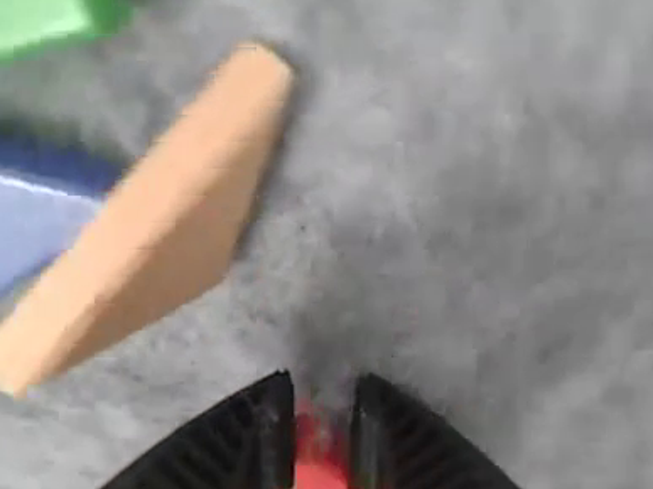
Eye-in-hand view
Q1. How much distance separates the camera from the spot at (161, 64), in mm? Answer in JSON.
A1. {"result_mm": 95}

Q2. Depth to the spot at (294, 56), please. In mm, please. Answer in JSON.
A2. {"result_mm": 93}

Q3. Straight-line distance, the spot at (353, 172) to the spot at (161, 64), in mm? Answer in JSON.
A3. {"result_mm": 27}

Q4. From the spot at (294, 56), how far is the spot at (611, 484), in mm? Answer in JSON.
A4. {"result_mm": 86}

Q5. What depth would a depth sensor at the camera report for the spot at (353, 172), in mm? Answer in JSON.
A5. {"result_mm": 100}

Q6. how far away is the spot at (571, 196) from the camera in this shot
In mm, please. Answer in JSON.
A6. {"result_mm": 98}

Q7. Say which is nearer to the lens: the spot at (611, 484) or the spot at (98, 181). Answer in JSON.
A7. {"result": "spot at (98, 181)"}

